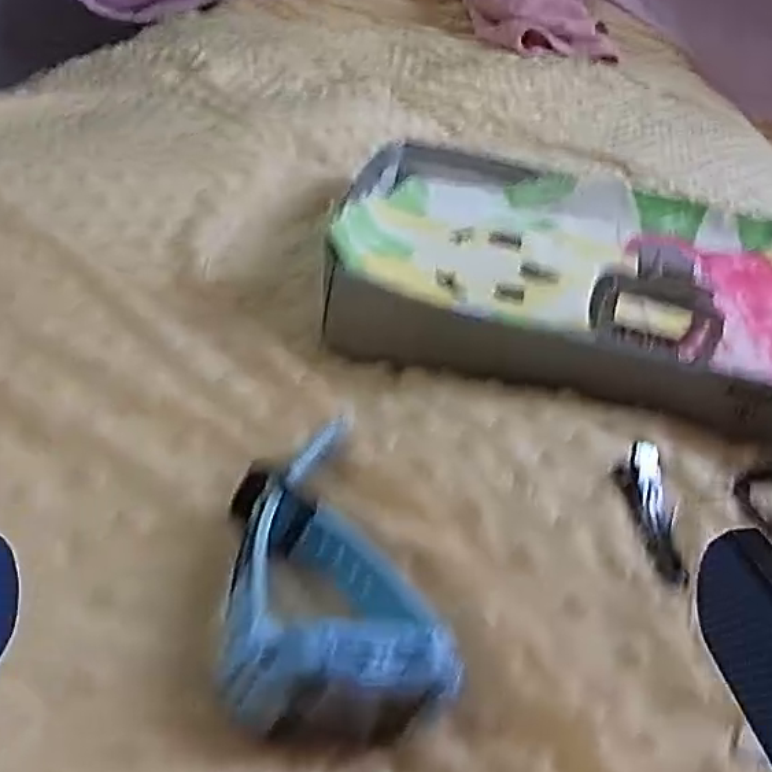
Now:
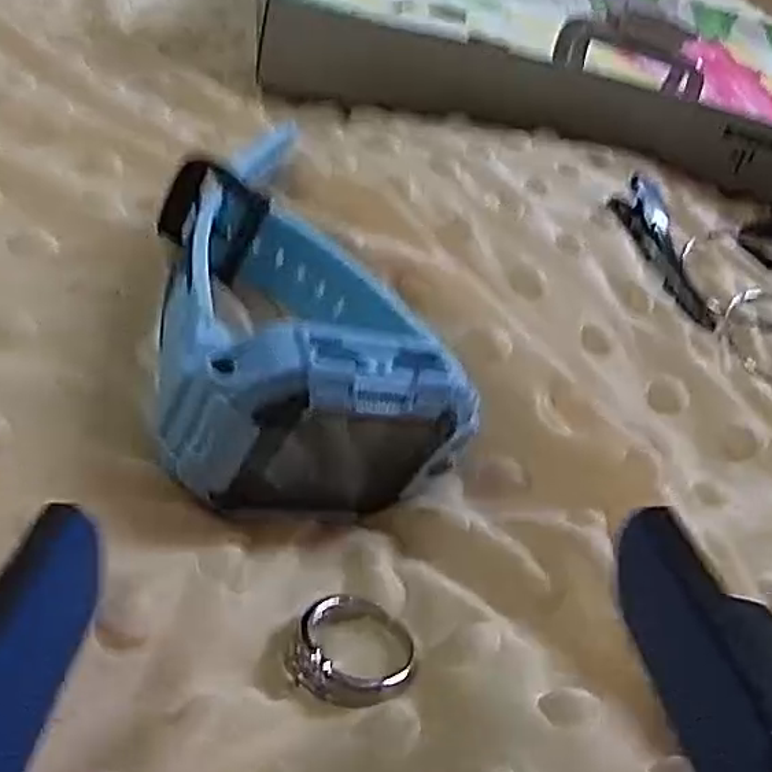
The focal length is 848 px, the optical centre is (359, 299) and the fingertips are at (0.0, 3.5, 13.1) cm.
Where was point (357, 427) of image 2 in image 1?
[363, 700]
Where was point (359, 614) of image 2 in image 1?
out of view
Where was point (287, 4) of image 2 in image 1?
[347, 282]
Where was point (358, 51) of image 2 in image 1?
[408, 329]
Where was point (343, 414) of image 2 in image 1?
[352, 695]
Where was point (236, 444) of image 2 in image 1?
[275, 707]
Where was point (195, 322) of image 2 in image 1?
[251, 619]
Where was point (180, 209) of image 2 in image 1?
[247, 501]
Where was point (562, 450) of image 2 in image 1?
[527, 705]
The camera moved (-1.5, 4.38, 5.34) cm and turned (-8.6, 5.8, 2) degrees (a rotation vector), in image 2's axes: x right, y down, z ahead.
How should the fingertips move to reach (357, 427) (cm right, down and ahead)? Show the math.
Match in image 1: (363, 700)
Lens distortion: too large to triangulate
Estimated depth ≈ 14.0 cm
Right of the camera = (x − centre x) × depth / focal length = (357 − 359) × 14.0 / 848 = 0.0 cm
Down from the camera = (y − centre y) × depth / focal length = (427 − 299) × 14.0 / 848 = 2.1 cm
From the fingertips = (right, down, depth) − fingertips = (0.0, 2.1, 14.0) − (0.0, 3.5, 13.1) = (0.0, -1.4, 0.9) cm
Between the fingers? maybe
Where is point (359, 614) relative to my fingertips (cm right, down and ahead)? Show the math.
Match in image 1: out of view, so can't triangulate
Estimated depth ≈ 13.4 cm
Right of the camera ≈ 0.0 cm
Down from the camera ≈ 5.2 cm
From the fingertips = (right, down, depth) − fingertips = (0.0, 5.2, 13.4) − (0.0, 3.5, 13.1) = (0.0, 1.7, 0.3) cm
Between the fingers? maybe
